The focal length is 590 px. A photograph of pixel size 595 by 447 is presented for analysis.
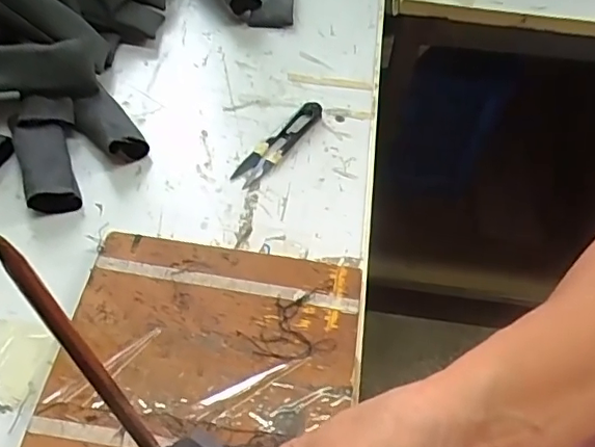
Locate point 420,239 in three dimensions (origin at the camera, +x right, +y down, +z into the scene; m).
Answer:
(0.268, 0.035, 1.287)

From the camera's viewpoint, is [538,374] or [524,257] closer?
[538,374]

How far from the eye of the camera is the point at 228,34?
55.8 cm

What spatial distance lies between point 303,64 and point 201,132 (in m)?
0.122

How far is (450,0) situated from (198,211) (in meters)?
0.353

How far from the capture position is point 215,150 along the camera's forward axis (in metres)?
0.473

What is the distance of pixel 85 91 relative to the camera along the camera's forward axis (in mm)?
474

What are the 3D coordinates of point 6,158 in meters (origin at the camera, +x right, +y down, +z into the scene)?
(-0.220, -0.049, 0.446)

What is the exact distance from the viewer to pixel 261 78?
52.6cm

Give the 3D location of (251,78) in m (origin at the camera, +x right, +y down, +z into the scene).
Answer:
(-0.041, -0.130, 0.526)

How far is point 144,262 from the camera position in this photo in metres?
0.395

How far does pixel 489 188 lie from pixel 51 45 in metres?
0.860

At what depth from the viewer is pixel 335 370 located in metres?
0.357

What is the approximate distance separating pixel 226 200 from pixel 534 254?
3.070 ft

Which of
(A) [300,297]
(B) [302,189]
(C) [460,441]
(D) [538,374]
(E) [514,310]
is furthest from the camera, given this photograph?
(E) [514,310]

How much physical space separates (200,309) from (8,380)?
0.397ft

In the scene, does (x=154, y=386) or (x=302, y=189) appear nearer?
(x=154, y=386)

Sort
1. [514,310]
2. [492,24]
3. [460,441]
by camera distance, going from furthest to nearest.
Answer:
[514,310] → [492,24] → [460,441]

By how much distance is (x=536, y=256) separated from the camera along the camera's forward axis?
3.967 ft

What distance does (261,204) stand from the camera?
0.445 metres

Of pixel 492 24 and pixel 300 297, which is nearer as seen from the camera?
pixel 300 297

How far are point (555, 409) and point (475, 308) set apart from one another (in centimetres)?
95.5

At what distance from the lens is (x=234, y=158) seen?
1.531 ft
